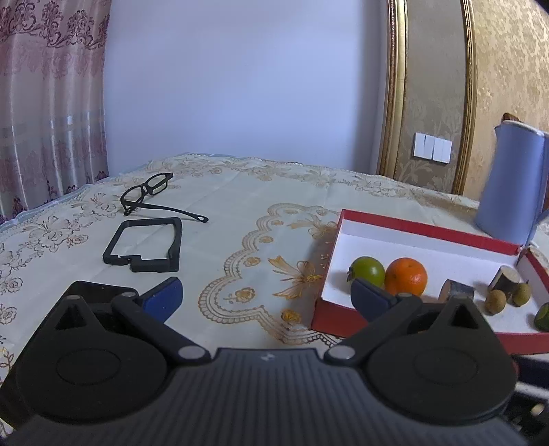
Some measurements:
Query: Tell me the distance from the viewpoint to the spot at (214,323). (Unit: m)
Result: 0.188 m.
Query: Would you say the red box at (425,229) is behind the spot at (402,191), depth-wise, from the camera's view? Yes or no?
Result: No.
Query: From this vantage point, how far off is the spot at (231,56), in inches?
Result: 33.2 in.
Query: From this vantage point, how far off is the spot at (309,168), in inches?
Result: 26.4 in.
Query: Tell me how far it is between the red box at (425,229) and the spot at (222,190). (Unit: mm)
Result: 352 mm.
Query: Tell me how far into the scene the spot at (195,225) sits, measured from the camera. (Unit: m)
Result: 0.339 m.
